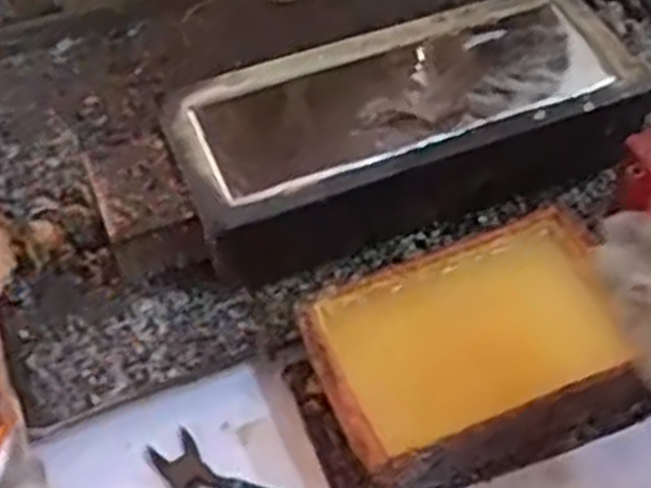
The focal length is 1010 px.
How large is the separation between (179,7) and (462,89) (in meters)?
0.325

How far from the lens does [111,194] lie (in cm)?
69.1

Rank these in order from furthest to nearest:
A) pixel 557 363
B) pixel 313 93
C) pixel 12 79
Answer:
pixel 12 79
pixel 313 93
pixel 557 363

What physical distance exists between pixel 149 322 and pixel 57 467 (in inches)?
4.60

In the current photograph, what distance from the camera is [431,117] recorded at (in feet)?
2.315

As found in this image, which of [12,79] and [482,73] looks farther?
[12,79]

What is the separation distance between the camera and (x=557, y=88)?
2.325ft

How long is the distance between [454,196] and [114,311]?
25.7 cm

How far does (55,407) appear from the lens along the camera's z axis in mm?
663

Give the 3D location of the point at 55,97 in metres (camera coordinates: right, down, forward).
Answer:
(-0.221, -0.121, 0.848)

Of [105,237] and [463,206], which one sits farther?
[463,206]

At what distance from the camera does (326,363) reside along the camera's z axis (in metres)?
0.607

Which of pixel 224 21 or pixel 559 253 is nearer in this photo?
pixel 559 253

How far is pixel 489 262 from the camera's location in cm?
66.0

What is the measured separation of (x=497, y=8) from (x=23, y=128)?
15.29 inches

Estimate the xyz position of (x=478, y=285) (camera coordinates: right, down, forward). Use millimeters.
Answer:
(101, 28, 661)

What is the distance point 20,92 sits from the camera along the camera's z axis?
0.852 meters

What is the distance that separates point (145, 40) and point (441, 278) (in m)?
0.384

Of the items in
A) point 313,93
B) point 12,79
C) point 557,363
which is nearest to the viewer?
point 557,363

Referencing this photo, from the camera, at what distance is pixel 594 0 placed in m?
0.778

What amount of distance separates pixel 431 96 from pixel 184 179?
0.186 metres

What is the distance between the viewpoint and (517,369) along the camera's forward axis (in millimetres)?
658

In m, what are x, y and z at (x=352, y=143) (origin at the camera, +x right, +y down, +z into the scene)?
(0.019, -0.070, 0.696)
